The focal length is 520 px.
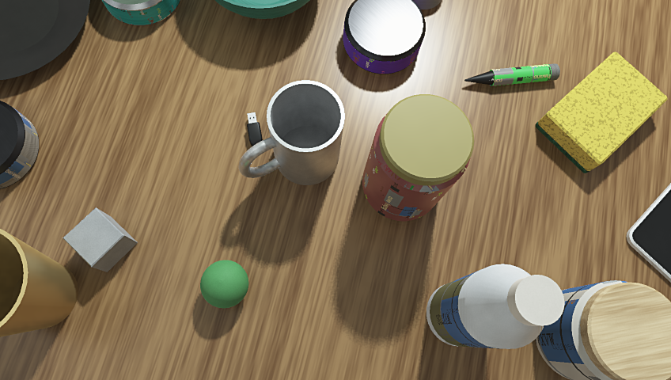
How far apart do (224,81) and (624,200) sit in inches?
16.97

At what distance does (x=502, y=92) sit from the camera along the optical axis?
1.816 feet

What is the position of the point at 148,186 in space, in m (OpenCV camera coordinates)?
(-0.185, -0.004, 0.508)

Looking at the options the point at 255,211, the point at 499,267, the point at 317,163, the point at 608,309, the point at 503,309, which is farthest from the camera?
the point at 255,211

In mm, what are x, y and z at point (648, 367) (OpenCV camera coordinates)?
(234, 133, 385)

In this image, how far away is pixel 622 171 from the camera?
1.752 feet

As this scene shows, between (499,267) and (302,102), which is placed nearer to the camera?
(499,267)

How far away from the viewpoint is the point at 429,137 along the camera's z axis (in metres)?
0.395

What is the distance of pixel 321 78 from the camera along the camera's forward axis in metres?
0.549

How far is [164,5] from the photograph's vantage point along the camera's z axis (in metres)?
0.541

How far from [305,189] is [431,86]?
0.177 metres

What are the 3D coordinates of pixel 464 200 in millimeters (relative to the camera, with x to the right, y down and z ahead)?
(130, 11, 518)

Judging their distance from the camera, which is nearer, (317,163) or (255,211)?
(317,163)

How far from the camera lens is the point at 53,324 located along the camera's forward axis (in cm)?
45.9

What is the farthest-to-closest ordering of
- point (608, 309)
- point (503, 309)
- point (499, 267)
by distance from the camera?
point (608, 309), point (499, 267), point (503, 309)

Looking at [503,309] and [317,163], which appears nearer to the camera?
[503,309]

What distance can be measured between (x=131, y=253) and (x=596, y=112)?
476 millimetres

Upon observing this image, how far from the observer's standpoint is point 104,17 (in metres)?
0.559

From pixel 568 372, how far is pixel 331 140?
0.284 m

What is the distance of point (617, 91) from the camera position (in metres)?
0.524

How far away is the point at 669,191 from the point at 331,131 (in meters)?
0.346

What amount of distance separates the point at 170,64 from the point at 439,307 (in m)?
0.368

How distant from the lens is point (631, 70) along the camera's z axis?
1.743 feet
